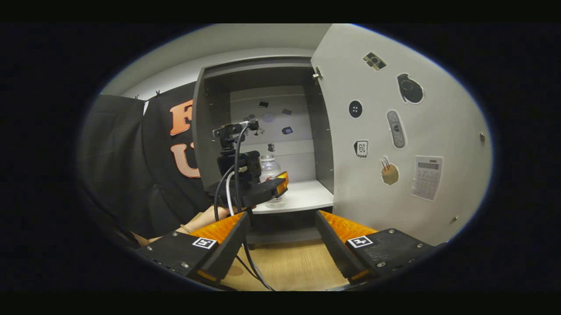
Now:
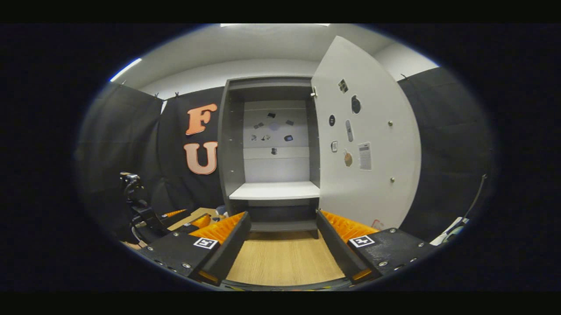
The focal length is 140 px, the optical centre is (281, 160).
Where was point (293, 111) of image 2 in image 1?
[290, 98]
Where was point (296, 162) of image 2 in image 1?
[298, 158]
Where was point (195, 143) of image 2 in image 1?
[181, 143]
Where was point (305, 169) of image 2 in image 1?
[310, 166]
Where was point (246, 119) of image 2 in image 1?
[234, 111]
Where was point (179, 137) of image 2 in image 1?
[164, 138]
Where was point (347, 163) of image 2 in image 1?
[387, 180]
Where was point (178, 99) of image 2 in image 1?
[160, 98]
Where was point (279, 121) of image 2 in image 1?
[274, 111]
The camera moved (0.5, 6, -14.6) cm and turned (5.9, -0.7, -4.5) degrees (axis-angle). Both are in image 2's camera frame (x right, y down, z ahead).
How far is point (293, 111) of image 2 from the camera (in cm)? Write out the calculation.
Match in image 1: (290, 98)
Lens distortion: too large to triangulate
Estimated depth ≈ 87.0 cm
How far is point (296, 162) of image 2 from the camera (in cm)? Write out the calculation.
Match in image 1: (298, 158)
Lens distortion: small
Corrected for the turn = (298, 158) rotated by (-5.9, 0.7, 4.5) degrees = (299, 174)
Disparity in y = 174 - 162 = 12 px
Pixels from centre = 174 - 160 = 14 px
Depth = (focal length · move down - pixels from centre · move ahead) / disparity = (140 · 6 - 14 · (-14.6)) / 12 = (840 - (-204.4)) / 12 = 1044.4 / 12 = 87.0 cm
